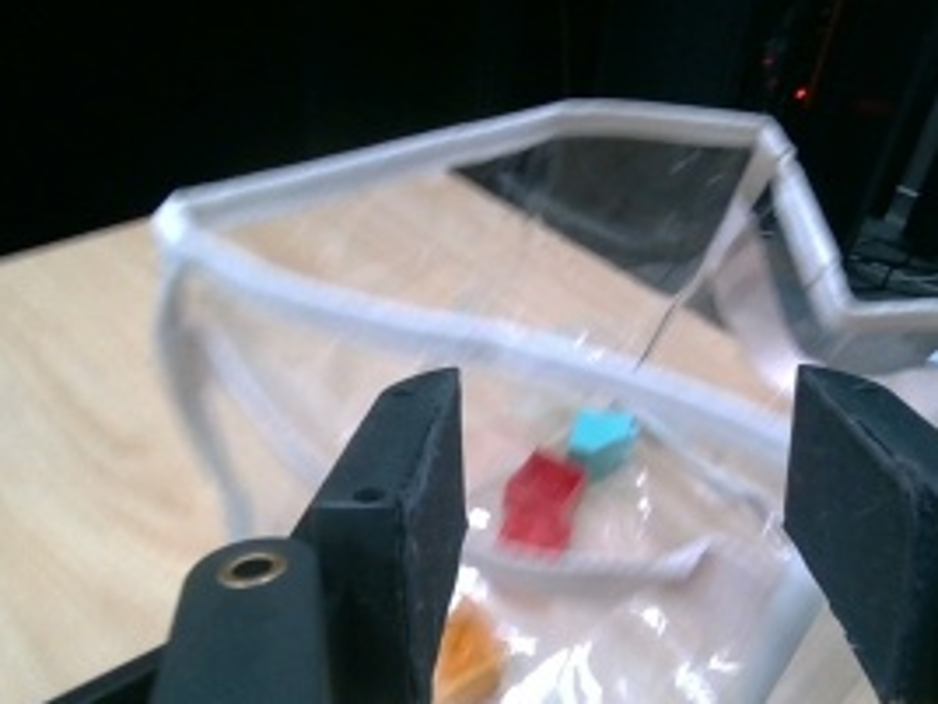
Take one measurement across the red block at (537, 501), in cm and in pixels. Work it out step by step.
Actual span ≈ 3.6 cm
Opposite edges: (504, 491), (571, 512)
Span in the image = √((571 − 504)² + (512 − 491)²) = 70 px
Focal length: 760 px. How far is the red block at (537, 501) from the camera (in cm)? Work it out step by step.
Depth = focal length × actual span ÷ span in the image = 760 × 3.6 ÷ 70 = 39.1 cm
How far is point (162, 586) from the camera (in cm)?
33.6
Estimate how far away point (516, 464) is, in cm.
41.3
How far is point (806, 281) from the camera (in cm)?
26.2
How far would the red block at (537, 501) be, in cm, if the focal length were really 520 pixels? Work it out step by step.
Depth = focal length × actual span ÷ span in the image = 520 × 3.6 ÷ 70 = 26.7 cm
